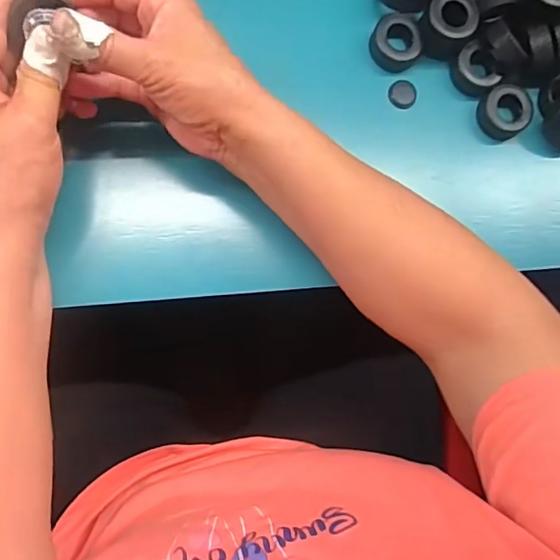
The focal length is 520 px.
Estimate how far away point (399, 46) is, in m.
0.375
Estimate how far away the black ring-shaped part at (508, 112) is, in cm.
38.9
